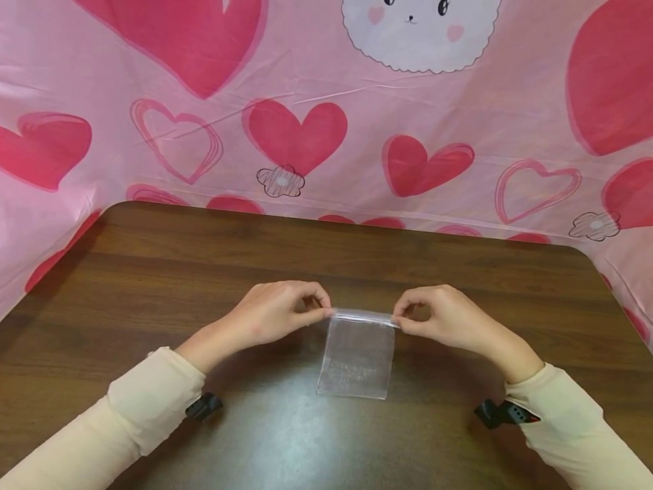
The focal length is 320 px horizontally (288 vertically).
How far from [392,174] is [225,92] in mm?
285

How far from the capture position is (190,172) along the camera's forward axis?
59.6 cm

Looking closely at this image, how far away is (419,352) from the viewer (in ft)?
1.52

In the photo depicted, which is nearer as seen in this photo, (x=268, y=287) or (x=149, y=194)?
(x=268, y=287)

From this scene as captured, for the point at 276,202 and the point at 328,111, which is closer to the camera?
the point at 328,111

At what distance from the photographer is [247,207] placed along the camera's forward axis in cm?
66.1

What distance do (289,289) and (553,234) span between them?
23.33 inches

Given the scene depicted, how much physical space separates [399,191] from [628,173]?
1.279 ft

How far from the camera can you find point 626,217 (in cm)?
55.2

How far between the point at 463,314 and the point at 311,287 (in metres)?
0.18

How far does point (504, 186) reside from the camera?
1.789ft

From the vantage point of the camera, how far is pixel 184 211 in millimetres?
670

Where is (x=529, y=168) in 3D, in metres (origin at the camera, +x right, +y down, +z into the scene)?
(0.348, -0.146, 0.512)

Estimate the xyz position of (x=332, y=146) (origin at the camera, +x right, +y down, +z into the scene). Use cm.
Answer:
(1.0, -17.9, 51.4)

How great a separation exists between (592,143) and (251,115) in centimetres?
53.2

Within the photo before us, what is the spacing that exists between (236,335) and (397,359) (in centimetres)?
23.9

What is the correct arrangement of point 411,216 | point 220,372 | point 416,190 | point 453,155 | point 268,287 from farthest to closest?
1. point 411,216
2. point 416,190
3. point 453,155
4. point 220,372
5. point 268,287

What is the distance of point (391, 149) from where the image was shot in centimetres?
49.6

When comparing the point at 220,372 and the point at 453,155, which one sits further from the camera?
the point at 453,155

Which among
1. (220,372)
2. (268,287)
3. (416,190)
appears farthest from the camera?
(416,190)

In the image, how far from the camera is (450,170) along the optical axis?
20.62 inches

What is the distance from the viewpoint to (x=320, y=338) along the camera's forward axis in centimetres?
47.9

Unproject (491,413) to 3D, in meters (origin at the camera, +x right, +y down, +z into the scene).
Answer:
(0.186, 0.210, 0.340)
